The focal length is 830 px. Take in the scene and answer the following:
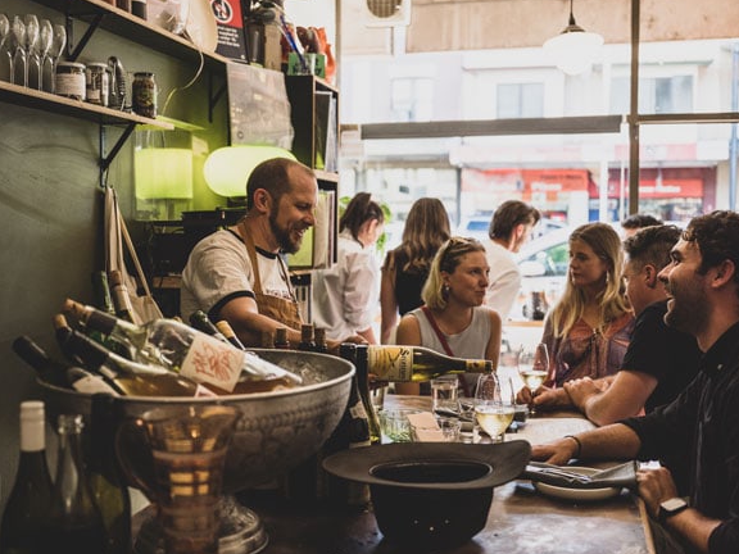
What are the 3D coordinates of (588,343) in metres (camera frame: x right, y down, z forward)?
(0.89, 0.27, 3.35)

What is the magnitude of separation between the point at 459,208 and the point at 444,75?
237 centimetres

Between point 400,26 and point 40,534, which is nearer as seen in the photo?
point 40,534

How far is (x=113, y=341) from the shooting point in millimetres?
1321

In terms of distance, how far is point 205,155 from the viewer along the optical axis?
3.83 meters

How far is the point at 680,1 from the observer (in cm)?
621

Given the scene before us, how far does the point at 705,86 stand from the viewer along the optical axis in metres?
6.05

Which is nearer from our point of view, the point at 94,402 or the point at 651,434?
the point at 94,402

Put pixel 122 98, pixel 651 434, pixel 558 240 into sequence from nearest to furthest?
pixel 651 434 → pixel 122 98 → pixel 558 240

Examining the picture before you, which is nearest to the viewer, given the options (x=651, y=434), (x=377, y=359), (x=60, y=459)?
(x=60, y=459)

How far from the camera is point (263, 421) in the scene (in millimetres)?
1117

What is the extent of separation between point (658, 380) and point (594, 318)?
0.86m

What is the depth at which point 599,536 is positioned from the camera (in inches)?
55.1

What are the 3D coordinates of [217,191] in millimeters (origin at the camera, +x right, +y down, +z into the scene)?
(-656, -368, 3567)

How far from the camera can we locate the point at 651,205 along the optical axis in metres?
7.32

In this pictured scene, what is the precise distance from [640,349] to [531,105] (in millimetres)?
7605

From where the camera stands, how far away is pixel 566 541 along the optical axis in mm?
1373

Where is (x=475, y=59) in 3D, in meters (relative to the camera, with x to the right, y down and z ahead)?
(1.24, -2.54, 9.64)

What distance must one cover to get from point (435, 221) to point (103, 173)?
224 centimetres

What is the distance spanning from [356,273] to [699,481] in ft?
10.3

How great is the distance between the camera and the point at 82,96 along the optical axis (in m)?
2.47

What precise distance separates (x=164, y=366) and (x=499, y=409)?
1.02 m

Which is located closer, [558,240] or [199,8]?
[199,8]
